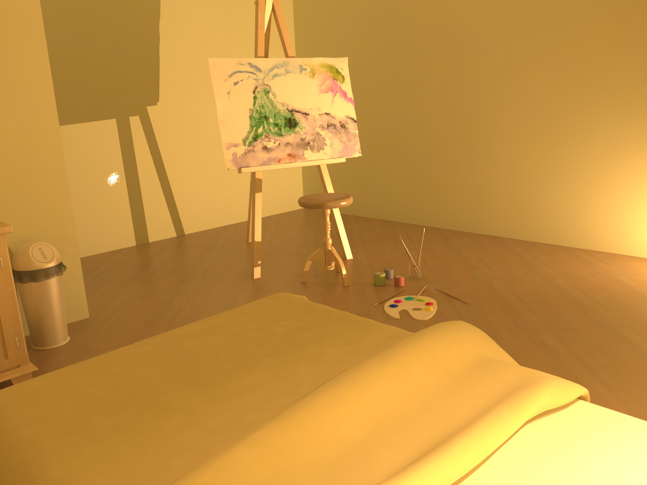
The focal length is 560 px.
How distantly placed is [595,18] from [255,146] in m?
2.44

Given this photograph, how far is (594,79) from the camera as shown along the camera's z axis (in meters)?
3.84

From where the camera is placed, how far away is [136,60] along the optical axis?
462 centimetres

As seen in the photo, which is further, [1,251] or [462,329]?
[1,251]

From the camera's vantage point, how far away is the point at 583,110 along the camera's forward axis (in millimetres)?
3933

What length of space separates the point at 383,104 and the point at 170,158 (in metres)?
1.99

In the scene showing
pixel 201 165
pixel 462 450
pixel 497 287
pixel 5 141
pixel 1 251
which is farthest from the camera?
pixel 201 165

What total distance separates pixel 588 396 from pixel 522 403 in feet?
0.90

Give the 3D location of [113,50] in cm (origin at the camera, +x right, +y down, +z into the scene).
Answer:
(-168, -153, 448)

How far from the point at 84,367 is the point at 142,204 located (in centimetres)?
342

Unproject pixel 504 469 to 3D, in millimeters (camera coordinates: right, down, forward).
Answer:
(374, 469, 1158)

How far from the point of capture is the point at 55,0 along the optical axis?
162 inches

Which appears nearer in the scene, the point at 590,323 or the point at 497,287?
the point at 590,323

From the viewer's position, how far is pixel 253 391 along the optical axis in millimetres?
1439

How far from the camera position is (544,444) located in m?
1.23

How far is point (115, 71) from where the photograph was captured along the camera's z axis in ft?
14.8

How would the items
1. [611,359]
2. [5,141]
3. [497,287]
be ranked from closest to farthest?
[611,359] < [5,141] < [497,287]

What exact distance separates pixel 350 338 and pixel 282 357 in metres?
0.24

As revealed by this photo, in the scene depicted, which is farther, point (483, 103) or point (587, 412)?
point (483, 103)

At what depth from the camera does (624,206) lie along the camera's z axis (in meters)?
3.87

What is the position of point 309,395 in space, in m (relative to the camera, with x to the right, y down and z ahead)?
(-0.03, 0.35, 1.28)

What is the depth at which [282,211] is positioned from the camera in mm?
5998

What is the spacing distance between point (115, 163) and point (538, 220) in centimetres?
342
